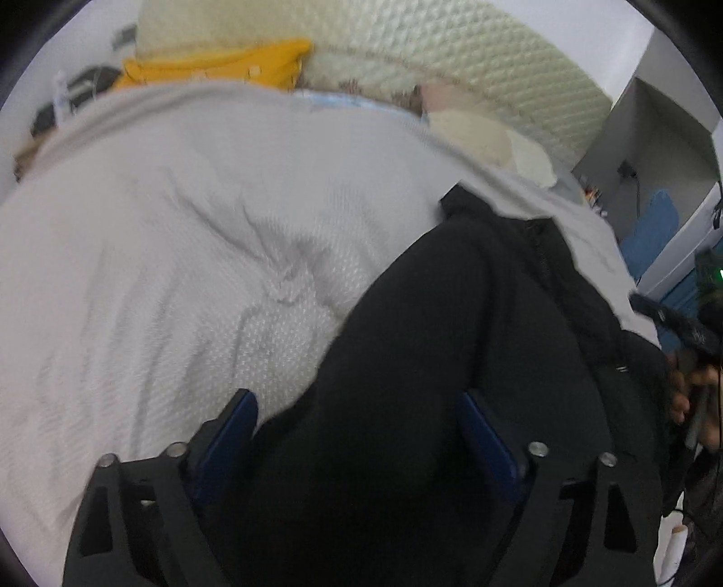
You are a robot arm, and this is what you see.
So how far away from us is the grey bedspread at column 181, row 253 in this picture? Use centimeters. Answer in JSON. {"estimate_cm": 22.1}
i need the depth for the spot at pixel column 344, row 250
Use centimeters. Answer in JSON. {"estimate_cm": 26.0}
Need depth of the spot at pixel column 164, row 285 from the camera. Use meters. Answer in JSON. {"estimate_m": 0.203}
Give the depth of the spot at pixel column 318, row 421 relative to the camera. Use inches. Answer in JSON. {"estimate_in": 4.1}
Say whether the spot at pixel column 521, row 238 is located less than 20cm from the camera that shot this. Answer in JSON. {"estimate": false}
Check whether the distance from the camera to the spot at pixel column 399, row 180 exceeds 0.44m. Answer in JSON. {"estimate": false}
